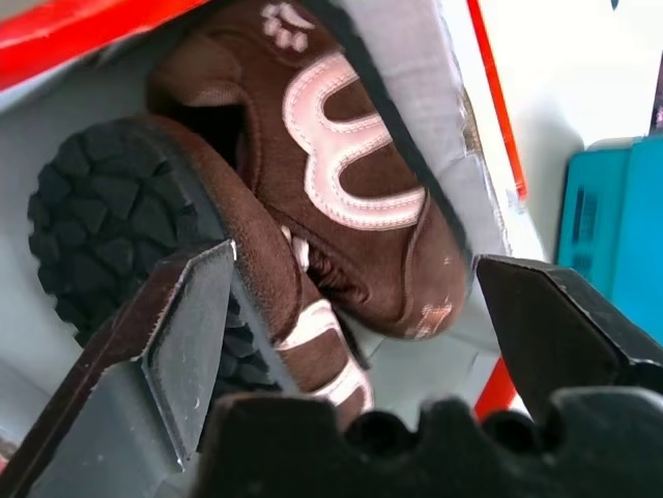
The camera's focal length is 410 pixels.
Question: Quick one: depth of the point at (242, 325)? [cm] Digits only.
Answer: 11.6

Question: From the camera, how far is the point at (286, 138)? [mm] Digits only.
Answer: 120

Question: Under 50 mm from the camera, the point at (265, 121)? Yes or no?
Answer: no

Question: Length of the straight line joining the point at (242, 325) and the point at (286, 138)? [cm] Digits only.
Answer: 5.6

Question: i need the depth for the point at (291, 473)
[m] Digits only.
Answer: 0.044

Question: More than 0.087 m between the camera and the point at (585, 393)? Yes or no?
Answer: no

